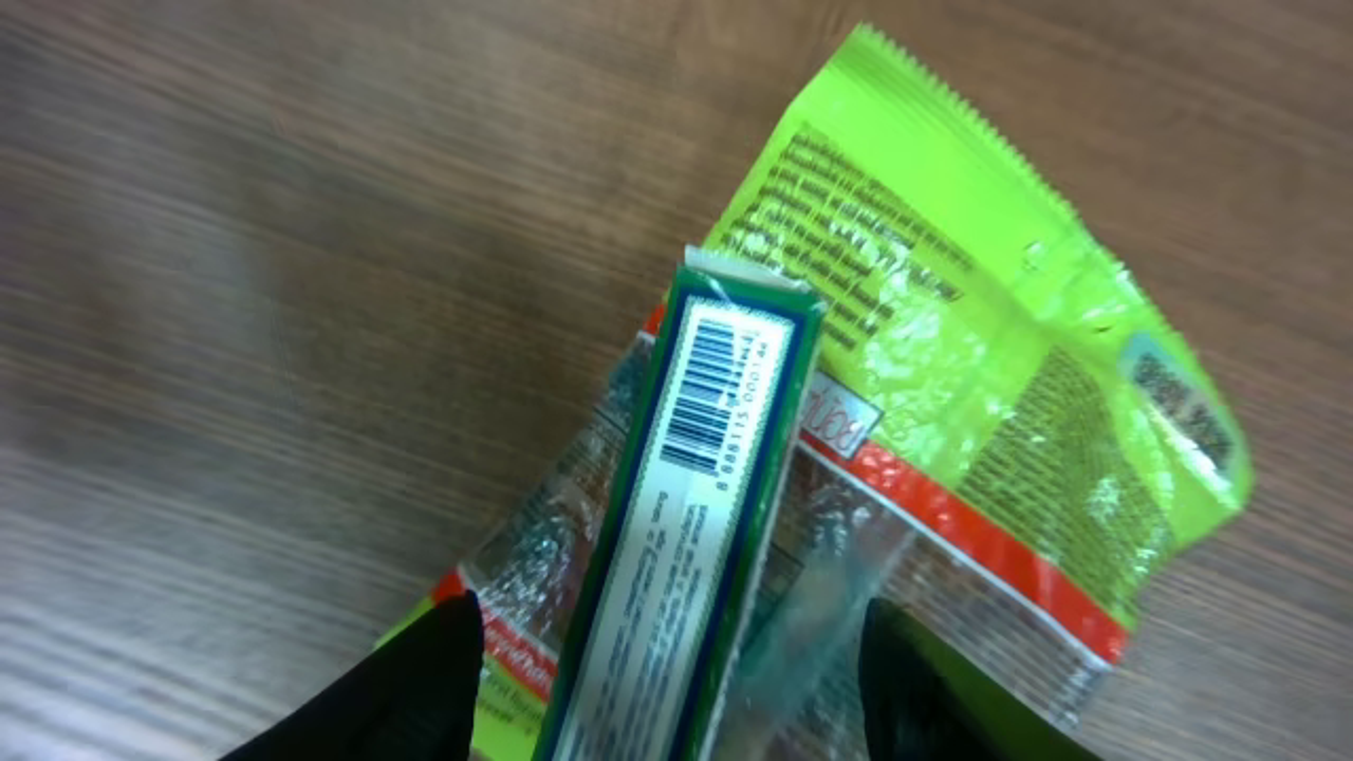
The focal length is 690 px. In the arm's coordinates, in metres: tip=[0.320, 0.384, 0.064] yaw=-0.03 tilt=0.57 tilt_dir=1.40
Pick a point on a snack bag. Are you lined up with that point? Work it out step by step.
Snack bag: pixel (1022, 455)
Spot straight below the gripper: (661, 611)
Error right in the picture: about 0.074 m
Error up in the picture: about 0.025 m
Picture right, in the arm's axes = (cos(yaw), sin(yaw)) = (cos(-0.03), sin(-0.03)) = (1.000, -0.030)
Picture up, in the arm's axes = (-sin(yaw), cos(yaw)) = (0.030, 1.000)
Move = error right * picture right + error up * picture up = 0.074 * (1.000, -0.030) + 0.025 * (0.030, 1.000) = (0.075, 0.023) m
Target = tip + move = (0.320, 0.384) + (0.075, 0.023) = (0.395, 0.407) m
Length of the move = sqrt(0.075^2 + 0.023^2) = 0.078 m
Lined up (within 0.02 m)? 0.078 >= 0.02, so no
